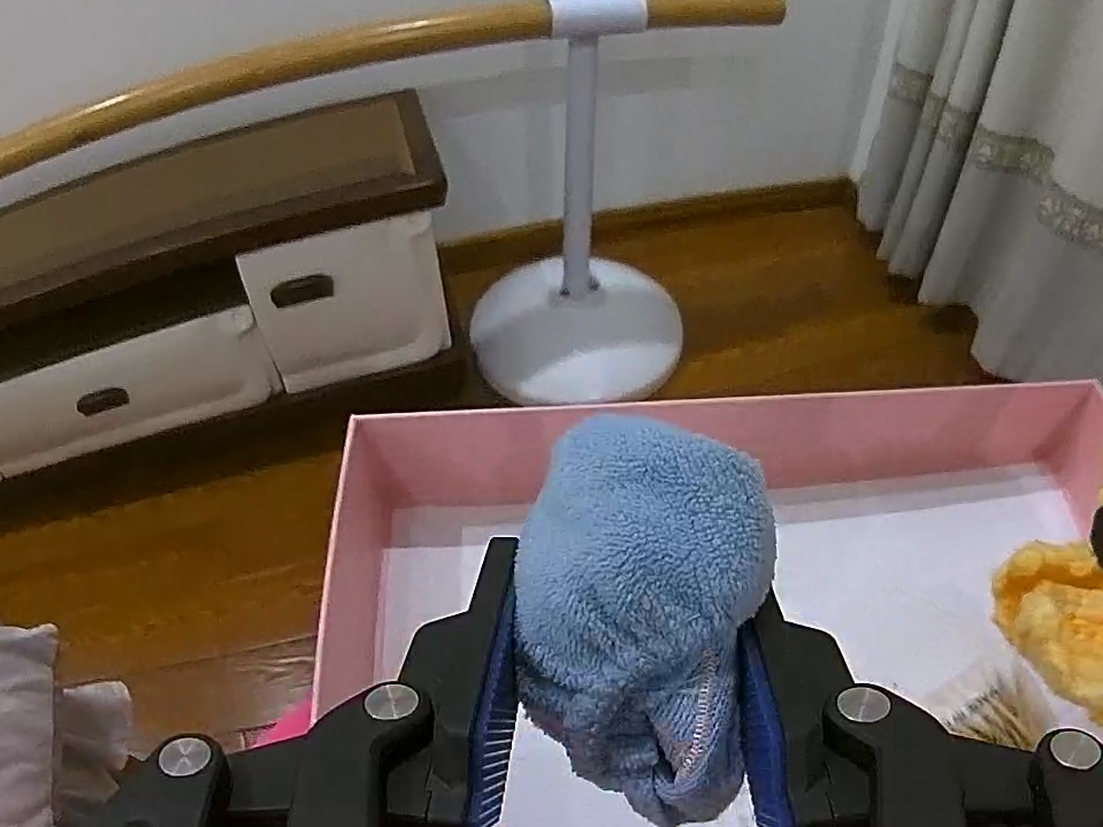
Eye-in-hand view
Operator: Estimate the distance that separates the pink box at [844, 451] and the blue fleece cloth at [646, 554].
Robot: 9.4 inches
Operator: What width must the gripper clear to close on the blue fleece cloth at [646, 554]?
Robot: 1.2 inches
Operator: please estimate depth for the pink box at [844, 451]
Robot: 12.1 inches
